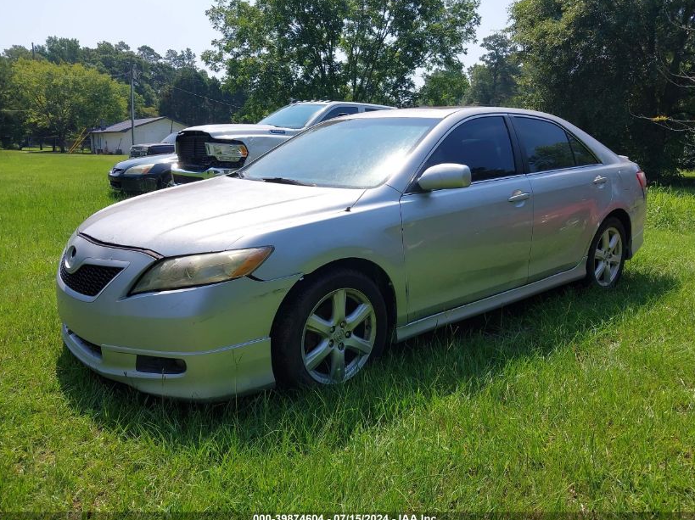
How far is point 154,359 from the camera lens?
8.88 ft

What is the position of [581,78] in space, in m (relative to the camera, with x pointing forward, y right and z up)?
(22.16, 8.96, 6.95)

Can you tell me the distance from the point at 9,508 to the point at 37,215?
7.54m

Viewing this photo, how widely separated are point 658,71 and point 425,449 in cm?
2261

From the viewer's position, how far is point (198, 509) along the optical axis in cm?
211

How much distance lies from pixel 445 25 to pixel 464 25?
111 cm

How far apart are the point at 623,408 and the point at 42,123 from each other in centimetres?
7943

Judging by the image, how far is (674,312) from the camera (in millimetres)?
4252

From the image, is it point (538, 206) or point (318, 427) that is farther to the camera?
point (538, 206)

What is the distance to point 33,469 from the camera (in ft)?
7.89

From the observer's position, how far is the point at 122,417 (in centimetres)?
278

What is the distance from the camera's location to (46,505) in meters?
2.16

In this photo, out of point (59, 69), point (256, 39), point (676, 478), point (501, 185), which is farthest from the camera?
point (59, 69)

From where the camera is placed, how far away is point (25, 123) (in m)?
70.2

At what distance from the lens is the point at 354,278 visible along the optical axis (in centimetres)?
299

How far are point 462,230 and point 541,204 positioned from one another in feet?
3.00

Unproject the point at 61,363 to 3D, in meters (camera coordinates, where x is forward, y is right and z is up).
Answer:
(3.37, -1.66, -0.60)

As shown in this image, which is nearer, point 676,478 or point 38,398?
point 676,478

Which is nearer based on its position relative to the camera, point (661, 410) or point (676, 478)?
point (676, 478)

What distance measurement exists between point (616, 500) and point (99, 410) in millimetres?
2319

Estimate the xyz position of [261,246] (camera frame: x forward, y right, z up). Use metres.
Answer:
(2.71, -0.40, 0.06)

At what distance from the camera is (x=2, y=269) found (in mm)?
5437

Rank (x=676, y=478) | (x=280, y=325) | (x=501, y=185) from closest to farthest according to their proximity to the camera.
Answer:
(x=676, y=478), (x=280, y=325), (x=501, y=185)
